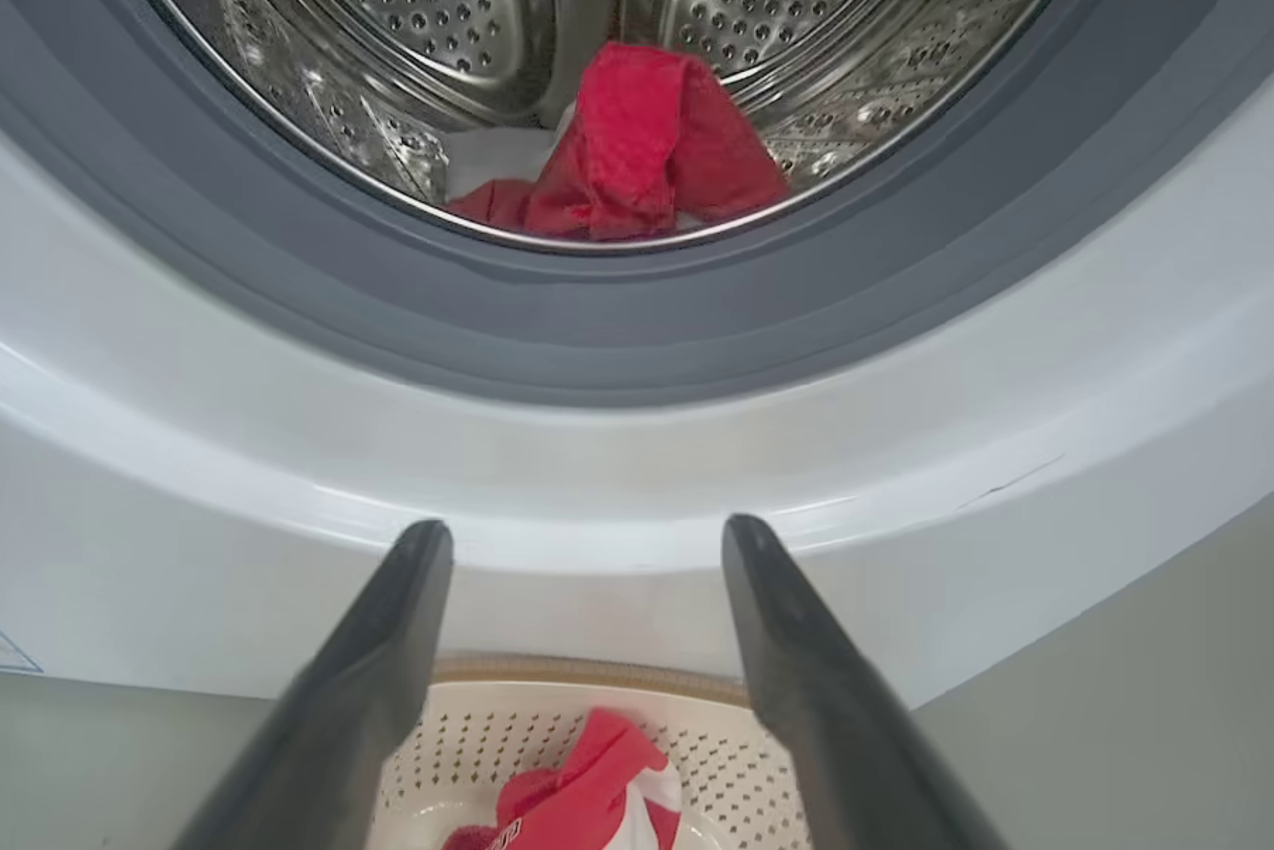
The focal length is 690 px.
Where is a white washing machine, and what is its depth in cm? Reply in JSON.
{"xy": [112, 340], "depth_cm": 22.0}
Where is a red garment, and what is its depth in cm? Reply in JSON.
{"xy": [657, 157], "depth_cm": 24.6}
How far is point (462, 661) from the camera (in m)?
0.35
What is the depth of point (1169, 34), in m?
0.15
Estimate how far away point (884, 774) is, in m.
0.06
